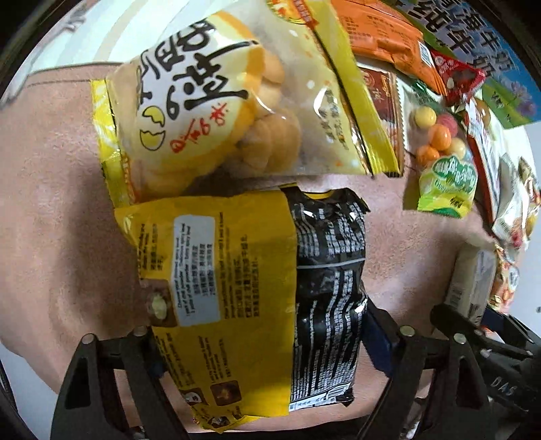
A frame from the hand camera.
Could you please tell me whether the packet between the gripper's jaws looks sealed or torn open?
It looks sealed.

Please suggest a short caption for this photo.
Gripper reaching for a snack packet

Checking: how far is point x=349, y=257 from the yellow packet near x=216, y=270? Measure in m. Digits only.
0.049

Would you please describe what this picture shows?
A black gripper is positioned around a yellow and black packet on a brownish surface, with a bag of round snacks and various colourful wrapped items nearby.

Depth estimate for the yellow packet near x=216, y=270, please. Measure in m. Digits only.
0.062

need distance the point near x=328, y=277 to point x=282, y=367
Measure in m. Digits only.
0.042

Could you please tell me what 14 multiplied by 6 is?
14 multiplied by 6 is 84.

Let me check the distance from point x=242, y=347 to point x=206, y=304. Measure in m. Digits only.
0.022

